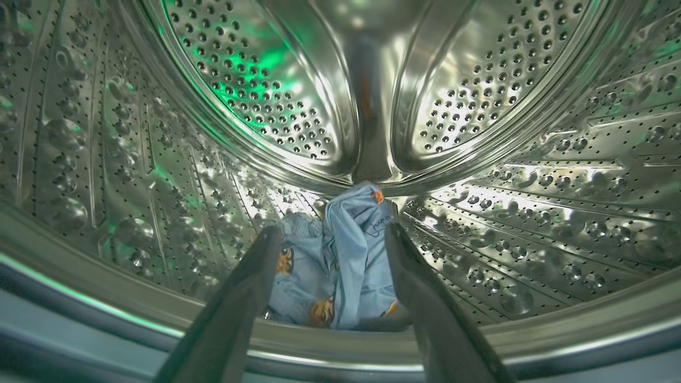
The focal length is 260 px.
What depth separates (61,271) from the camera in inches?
4.11
